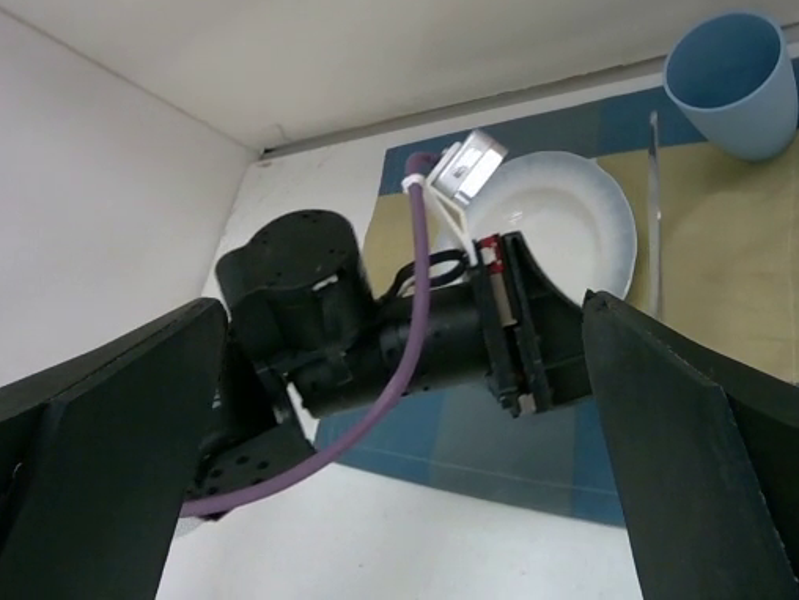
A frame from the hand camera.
| the blue-and-tan placemat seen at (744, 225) sideways distance from gripper | Right 0.244 m. |
| the blue-and-tan placemat distance along gripper axis | 0.213 m. |
| gripper advance needed to reach the white plate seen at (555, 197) | 0.296 m. |
| camera range to the blue cup | 0.457 m. |
| lateral correction for the blue cup | Right 0.231 m. |
| end effector lateral offset to the white plate | Right 0.124 m. |
